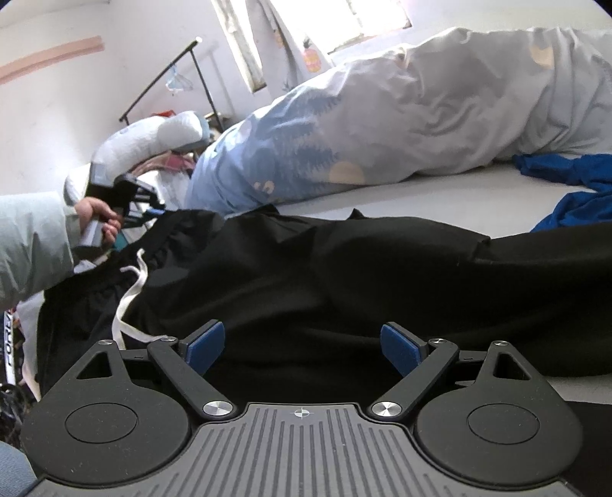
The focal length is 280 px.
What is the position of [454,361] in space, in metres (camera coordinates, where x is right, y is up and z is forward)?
(0.048, -0.033, 0.078)

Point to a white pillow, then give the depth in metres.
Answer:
(153, 134), 1.117 metres

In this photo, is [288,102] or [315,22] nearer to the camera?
[288,102]

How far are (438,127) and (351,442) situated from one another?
585mm

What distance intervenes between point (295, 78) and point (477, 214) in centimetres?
116.5

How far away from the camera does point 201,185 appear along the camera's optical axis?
3.007 ft

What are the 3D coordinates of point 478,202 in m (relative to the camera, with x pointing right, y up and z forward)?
(0.260, 0.080, 0.365)

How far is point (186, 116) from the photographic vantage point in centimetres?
107.8

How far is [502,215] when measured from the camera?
309 mm

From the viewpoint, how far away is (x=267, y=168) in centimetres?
72.1

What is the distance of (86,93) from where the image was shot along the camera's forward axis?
1456 mm

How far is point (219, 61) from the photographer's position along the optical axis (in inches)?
53.13

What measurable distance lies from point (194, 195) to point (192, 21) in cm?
131.2

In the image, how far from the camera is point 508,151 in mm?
439

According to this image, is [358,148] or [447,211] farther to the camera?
[358,148]

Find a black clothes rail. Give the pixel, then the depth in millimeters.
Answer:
(160,76), 1370 millimeters

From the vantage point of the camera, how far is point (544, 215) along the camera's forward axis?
0.27m

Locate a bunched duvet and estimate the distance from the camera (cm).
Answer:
(420, 126), 49.8 cm

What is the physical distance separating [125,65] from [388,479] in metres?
2.65

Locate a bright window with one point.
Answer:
(336, 18)
